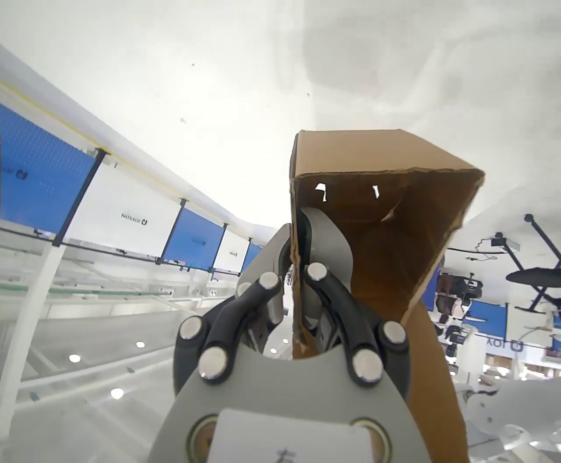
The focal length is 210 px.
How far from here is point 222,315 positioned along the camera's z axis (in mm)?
71

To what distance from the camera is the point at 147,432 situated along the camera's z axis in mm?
2736

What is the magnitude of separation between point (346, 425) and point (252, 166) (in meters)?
0.337

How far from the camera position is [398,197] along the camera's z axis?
170 mm

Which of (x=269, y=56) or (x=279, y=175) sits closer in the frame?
(x=269, y=56)

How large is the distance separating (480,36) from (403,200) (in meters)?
0.109

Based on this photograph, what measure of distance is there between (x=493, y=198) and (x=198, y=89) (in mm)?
372

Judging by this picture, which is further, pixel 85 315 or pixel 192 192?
pixel 85 315

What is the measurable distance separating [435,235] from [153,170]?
3142mm

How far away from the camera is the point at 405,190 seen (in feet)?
0.532

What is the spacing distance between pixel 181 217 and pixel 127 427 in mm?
3347

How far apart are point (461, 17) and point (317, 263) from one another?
0.157 meters

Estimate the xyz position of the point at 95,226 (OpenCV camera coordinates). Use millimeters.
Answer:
(-2433, 118, 2473)

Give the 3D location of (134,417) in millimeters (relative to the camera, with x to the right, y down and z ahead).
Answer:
(-2390, 3113, 2827)

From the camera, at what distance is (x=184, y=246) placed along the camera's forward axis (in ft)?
12.733

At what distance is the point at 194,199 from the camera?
11.440 feet

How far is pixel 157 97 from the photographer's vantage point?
23.9 cm

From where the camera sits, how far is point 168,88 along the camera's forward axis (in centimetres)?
22.1

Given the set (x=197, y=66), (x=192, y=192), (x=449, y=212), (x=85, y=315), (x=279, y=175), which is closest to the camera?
(x=449, y=212)

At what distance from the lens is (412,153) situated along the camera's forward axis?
10.9 centimetres

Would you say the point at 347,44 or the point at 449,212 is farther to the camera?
the point at 347,44

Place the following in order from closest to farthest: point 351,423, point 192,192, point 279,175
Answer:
point 351,423 → point 279,175 → point 192,192

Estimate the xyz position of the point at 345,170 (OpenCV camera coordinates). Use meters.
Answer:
(0.026, -0.021, 0.094)
